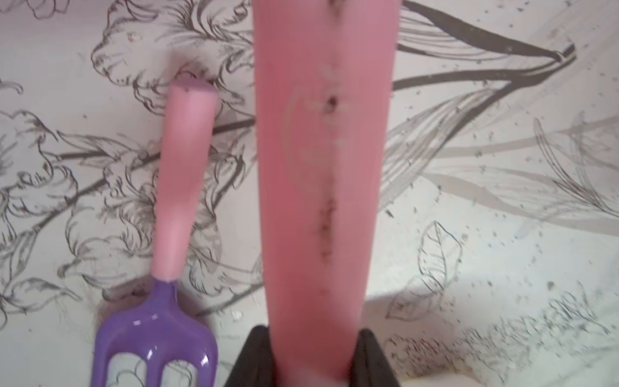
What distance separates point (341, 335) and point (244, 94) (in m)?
0.156

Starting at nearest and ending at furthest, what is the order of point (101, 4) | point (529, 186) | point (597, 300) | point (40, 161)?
point (101, 4), point (40, 161), point (529, 186), point (597, 300)

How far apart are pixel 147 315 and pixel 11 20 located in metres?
0.163

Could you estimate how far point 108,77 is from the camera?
7.70 inches

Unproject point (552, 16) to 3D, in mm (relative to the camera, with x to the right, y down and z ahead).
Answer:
(144, -98, 206)

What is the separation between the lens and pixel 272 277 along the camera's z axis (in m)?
0.072

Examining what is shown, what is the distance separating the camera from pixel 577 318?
0.865 feet

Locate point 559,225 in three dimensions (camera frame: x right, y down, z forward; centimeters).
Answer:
(16.2, 1.8, 24.4)

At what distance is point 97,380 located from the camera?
0.779 feet

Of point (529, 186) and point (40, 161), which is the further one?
point (529, 186)

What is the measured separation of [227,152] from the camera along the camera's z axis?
0.697ft

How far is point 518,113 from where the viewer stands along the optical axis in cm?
22.0

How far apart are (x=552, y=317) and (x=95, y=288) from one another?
0.956ft

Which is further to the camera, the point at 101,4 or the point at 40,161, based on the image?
the point at 40,161

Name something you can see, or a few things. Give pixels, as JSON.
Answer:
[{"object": "rake", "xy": [324, 156]}]

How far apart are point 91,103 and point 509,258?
0.266m

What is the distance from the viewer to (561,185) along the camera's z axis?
0.236 meters

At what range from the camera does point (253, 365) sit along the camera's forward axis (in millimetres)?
82
